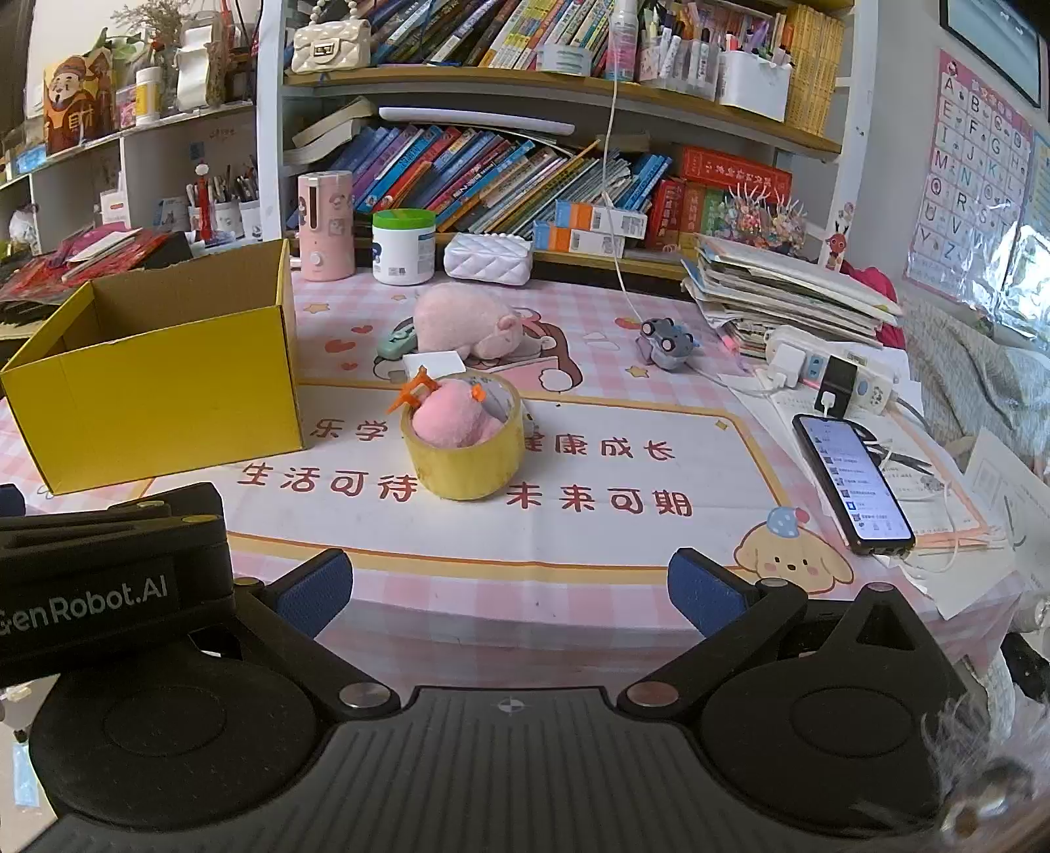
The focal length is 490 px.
The true width of the pink plush toy at (461, 318) is 2.8 inches.
Judging from the image, the pink plush toy at (461, 318) is about 4.1 inches long.
From the lens, the pink plush toy at (461, 318) is about 18.0 inches away.
Looking at the green lid at (410, 217) and the yellow cardboard box at (158, 371), the camera sits closer to the yellow cardboard box.
